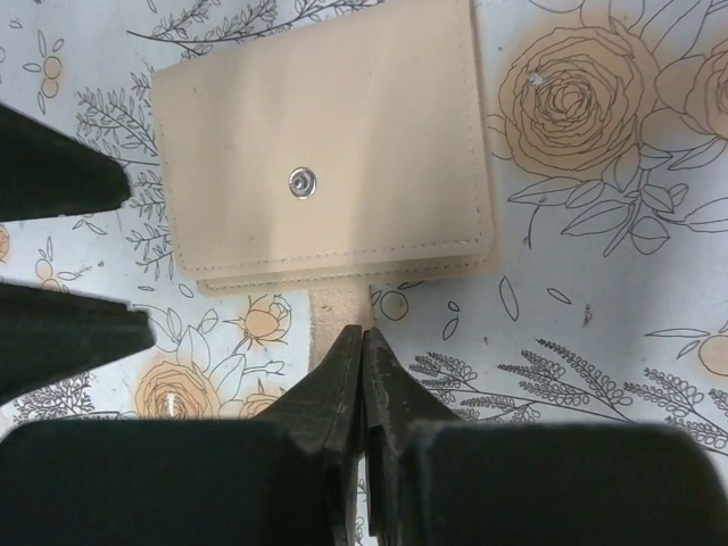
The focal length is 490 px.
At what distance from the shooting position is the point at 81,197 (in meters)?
0.120

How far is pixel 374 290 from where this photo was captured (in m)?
0.157

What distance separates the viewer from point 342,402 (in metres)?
0.087

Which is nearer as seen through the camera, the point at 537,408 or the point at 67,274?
the point at 537,408

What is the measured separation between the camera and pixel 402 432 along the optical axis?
0.236ft

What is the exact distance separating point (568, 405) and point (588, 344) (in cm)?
1.9

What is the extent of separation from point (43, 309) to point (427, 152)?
0.323 ft

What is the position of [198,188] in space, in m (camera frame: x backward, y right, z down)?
(-0.161, -0.054, -0.028)

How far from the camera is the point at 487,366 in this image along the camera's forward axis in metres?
0.147

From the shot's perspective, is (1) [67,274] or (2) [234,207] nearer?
(2) [234,207]

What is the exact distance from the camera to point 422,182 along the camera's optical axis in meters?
0.138

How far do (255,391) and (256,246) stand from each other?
0.055 metres

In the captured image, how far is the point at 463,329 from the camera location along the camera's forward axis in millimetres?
148

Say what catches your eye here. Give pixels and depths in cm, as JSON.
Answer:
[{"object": "card holder", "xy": [328, 137], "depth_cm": 14.4}]

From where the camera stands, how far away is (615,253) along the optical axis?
0.436 ft

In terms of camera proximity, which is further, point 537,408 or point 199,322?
point 199,322

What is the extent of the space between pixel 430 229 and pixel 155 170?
10.9 centimetres

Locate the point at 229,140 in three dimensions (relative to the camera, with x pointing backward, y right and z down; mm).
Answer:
(-155, -42, -42)
